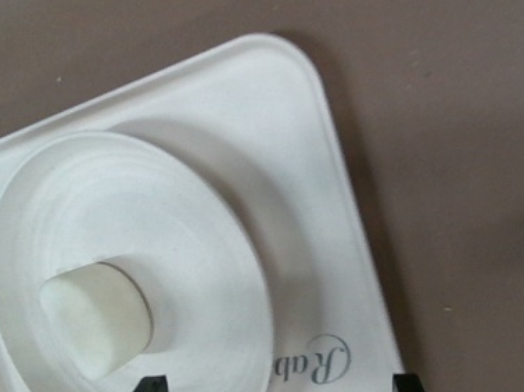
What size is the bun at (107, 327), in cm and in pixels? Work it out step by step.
Actual span ≈ 6.2 cm
Edge pixels: (70, 270), (129, 361)
Span in the image = √((129 − 70)² + (361 − 270)²) = 108 px
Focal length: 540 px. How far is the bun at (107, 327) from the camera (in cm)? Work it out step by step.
Depth = focal length × actual span ÷ span in the image = 540 × 6.2 ÷ 108 = 31.0 cm
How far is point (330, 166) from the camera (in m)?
0.26
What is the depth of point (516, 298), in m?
0.25
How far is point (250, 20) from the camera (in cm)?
27.0
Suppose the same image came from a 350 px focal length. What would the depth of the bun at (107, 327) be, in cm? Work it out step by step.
Depth = focal length × actual span ÷ span in the image = 350 × 6.2 ÷ 108 = 20.1 cm
